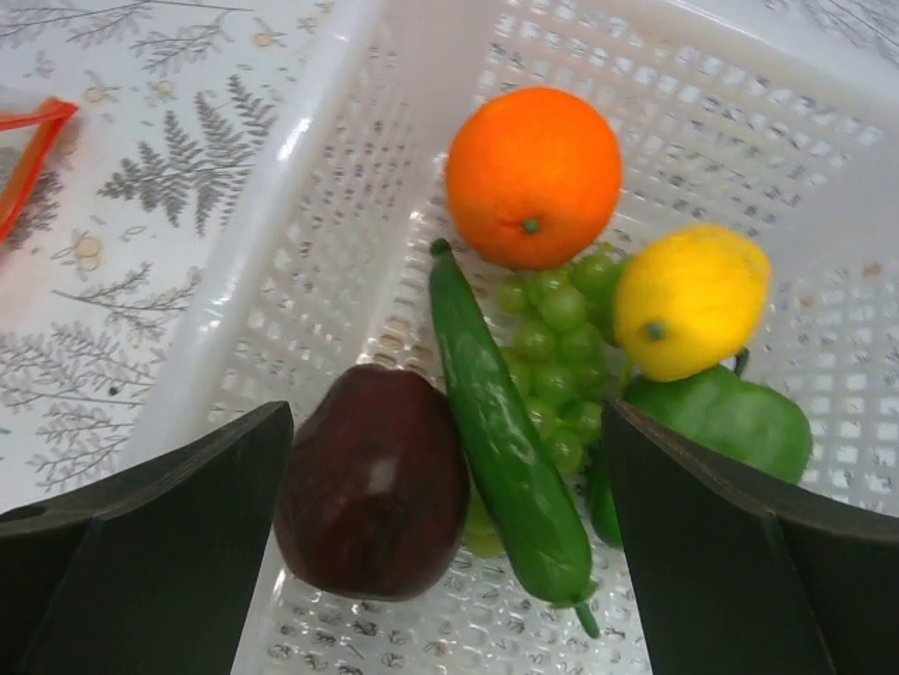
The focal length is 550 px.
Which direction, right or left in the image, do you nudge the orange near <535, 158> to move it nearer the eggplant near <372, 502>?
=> Left
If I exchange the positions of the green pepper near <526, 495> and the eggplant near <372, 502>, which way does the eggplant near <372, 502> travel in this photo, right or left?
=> Right
